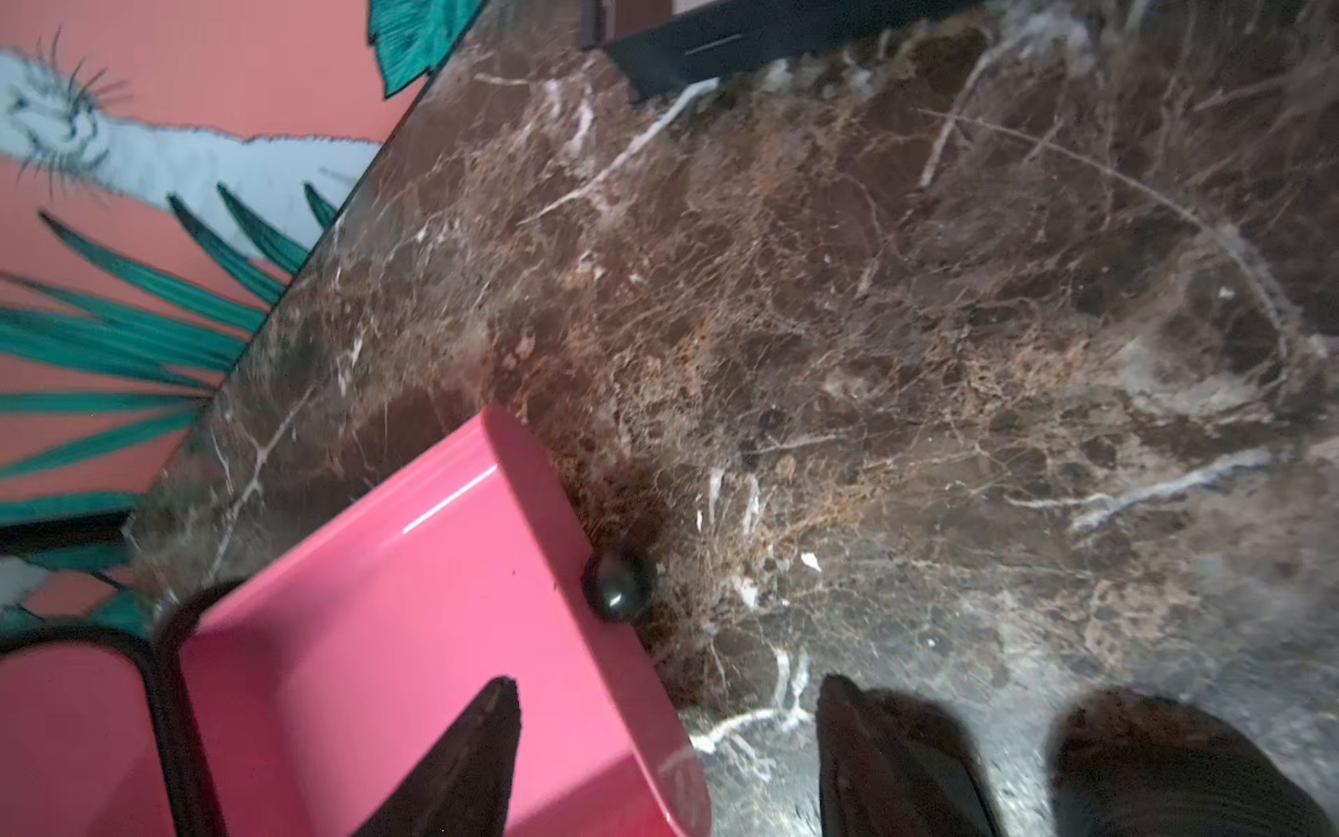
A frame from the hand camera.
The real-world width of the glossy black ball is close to 3 cm.
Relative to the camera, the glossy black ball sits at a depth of 18 cm.
